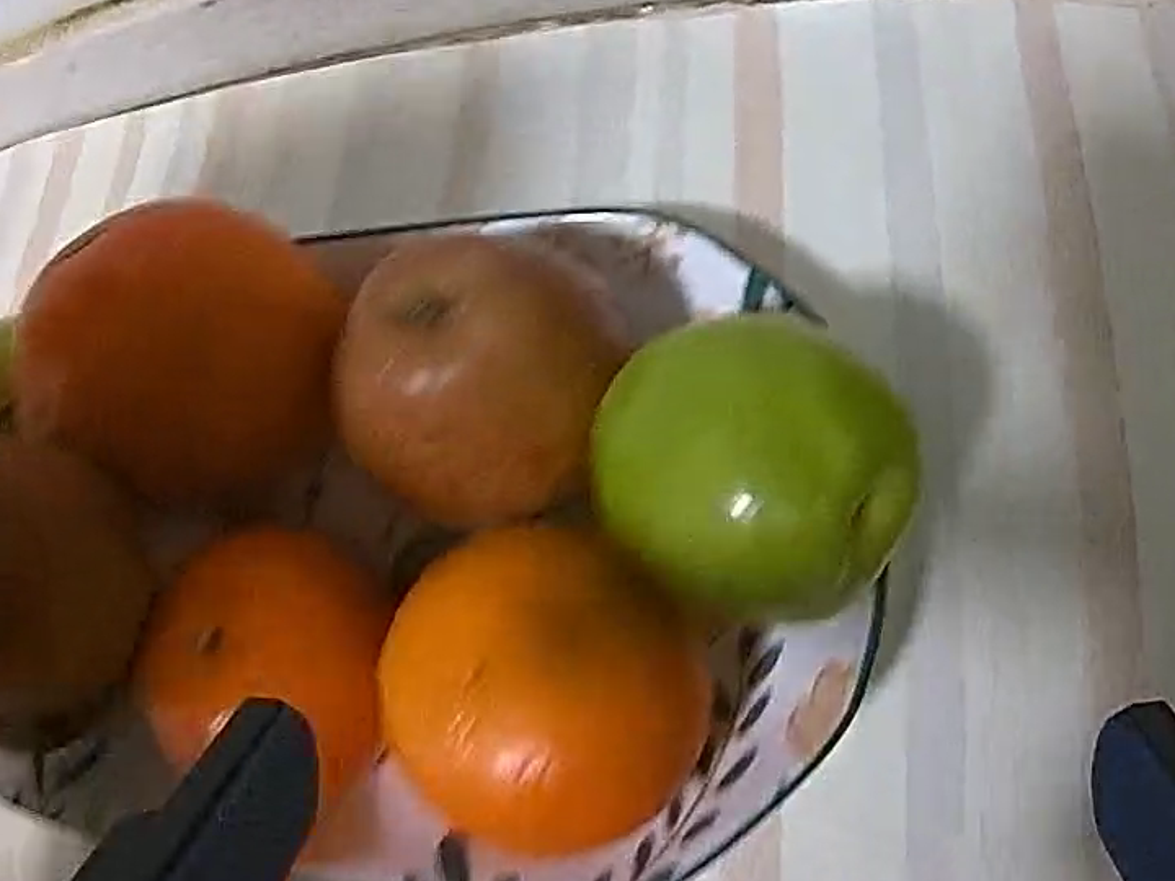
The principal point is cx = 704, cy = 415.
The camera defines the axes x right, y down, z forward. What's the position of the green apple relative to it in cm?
(0.7, 0.4, 16.1)
